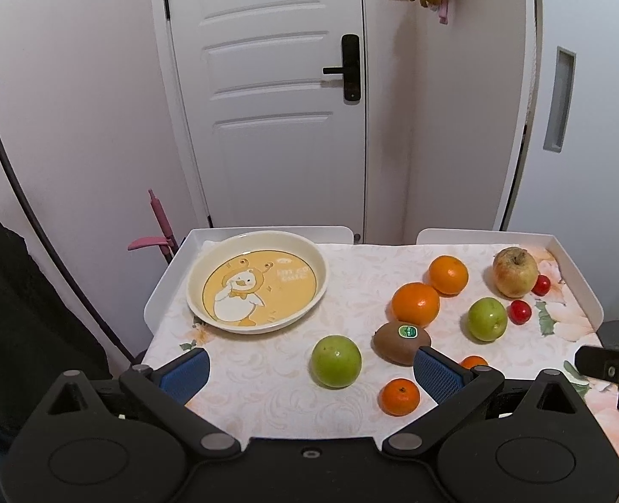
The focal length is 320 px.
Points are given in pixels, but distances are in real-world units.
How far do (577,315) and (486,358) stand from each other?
0.207 meters

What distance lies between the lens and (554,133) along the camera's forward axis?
0.420 metres

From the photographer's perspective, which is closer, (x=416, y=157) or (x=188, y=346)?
(x=188, y=346)

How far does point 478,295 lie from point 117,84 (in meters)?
1.177

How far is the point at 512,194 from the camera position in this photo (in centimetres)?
51.9

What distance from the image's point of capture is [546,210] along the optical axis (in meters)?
0.516

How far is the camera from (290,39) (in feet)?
3.366

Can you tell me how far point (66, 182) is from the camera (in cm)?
67.4

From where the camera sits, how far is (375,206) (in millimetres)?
1450

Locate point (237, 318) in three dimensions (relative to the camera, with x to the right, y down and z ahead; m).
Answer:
(-0.094, 0.087, 0.402)

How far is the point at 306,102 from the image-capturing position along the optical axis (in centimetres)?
118.5

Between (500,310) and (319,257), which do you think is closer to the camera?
(500,310)

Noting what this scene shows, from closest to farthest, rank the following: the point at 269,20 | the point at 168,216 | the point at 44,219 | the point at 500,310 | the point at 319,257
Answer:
the point at 500,310
the point at 319,257
the point at 44,219
the point at 269,20
the point at 168,216

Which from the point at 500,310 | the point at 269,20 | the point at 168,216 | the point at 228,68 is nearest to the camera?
the point at 500,310

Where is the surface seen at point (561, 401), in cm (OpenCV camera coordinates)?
(7.7, 4.3, 6.6)

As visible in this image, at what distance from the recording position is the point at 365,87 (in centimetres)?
112.7

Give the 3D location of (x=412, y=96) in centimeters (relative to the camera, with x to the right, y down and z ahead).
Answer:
(40.4, -62.6, 112.2)

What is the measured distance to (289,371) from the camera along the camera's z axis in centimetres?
34.1

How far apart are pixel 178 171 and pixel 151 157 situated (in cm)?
22.1

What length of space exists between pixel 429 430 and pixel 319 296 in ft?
1.078

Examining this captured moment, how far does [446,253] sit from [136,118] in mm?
1105

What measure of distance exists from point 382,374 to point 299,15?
1218 millimetres

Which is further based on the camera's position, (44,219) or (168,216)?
(168,216)
